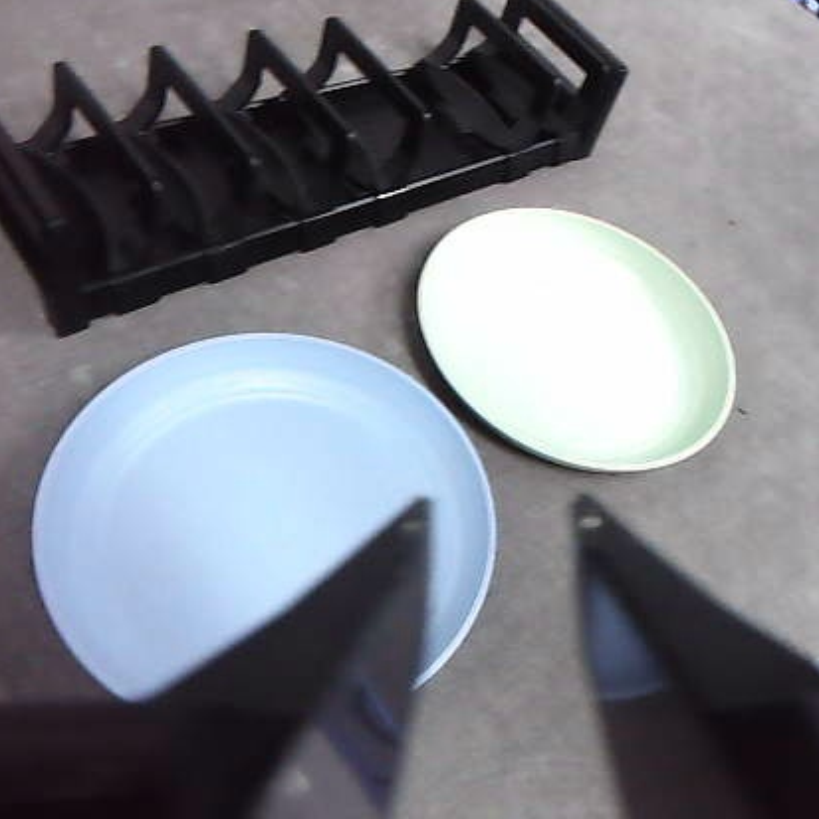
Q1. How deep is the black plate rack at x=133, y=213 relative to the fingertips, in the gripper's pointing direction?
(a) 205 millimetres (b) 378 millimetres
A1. b

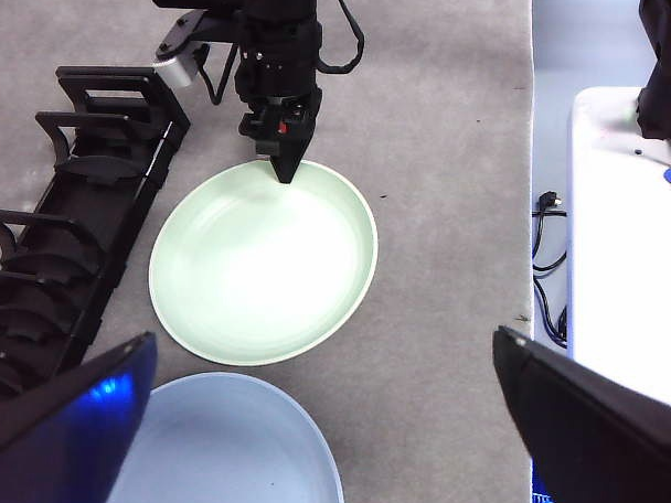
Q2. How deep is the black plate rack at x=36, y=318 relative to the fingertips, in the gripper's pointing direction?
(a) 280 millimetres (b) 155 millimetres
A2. a

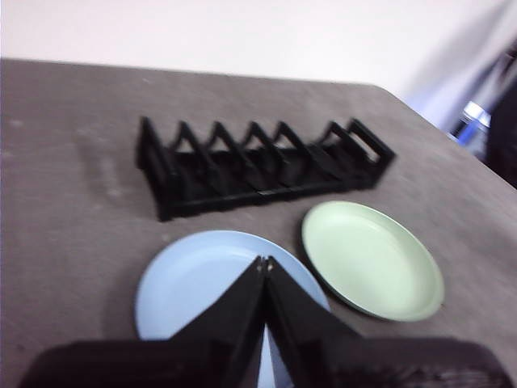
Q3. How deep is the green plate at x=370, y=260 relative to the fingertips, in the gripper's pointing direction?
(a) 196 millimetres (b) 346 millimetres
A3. b

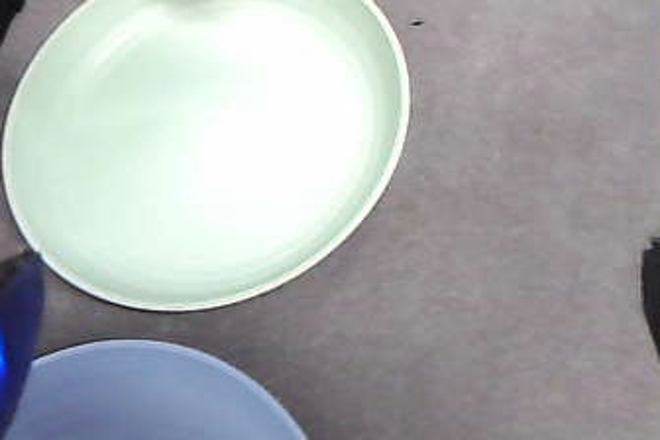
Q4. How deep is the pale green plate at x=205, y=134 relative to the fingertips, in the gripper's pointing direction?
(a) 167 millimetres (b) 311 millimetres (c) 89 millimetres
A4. b

